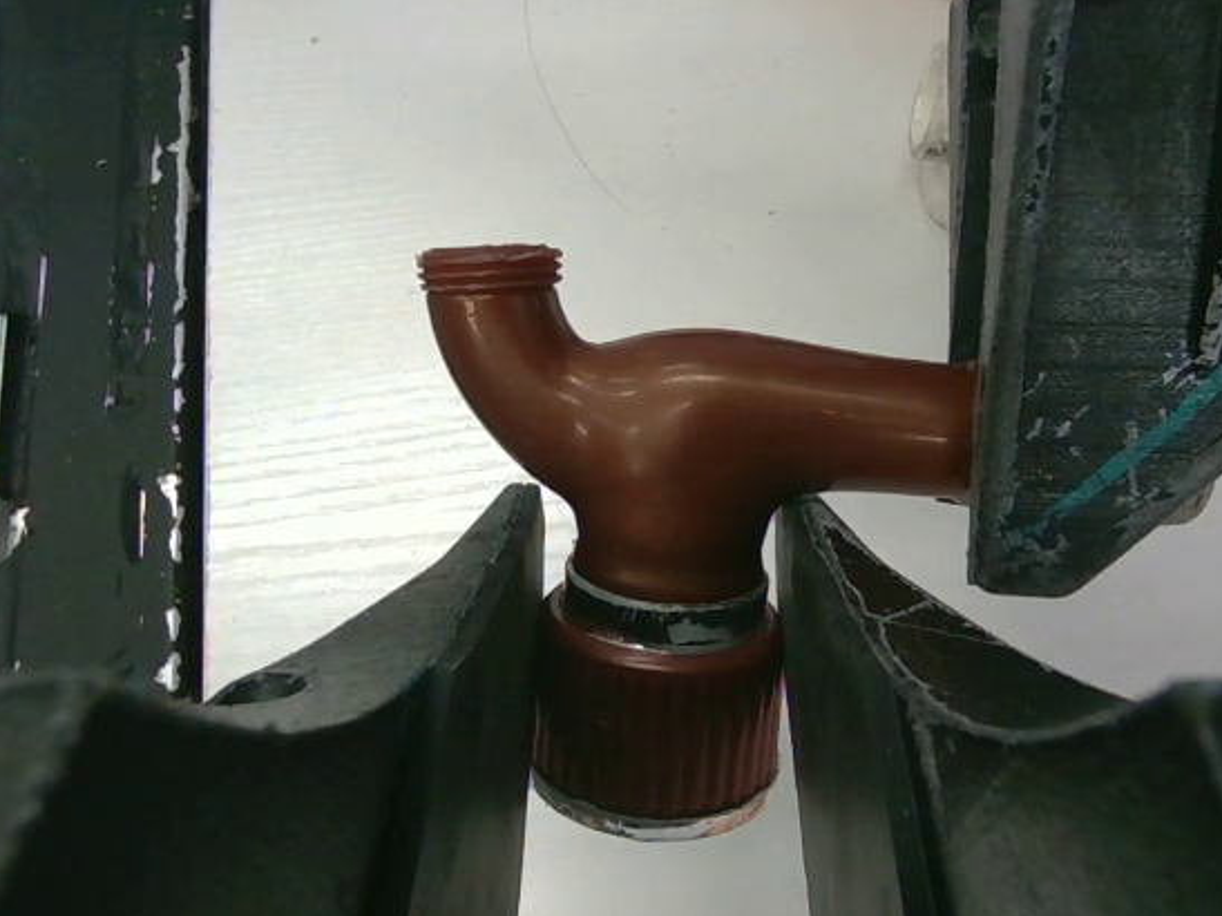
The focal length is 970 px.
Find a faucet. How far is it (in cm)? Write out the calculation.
Location: (682, 425)
Edges: (569, 814), (705, 332)
Apparent span = √((705 - 569)² + (814 - 332)²) = 501 px
Physical span ≈ 6.5 cm
Distance = focal length × physical span / apparent span = 970 × 6.5 / 501 = 12.6 cm
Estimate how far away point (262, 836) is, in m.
0.049
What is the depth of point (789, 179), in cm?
31.3
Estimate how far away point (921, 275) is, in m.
0.304
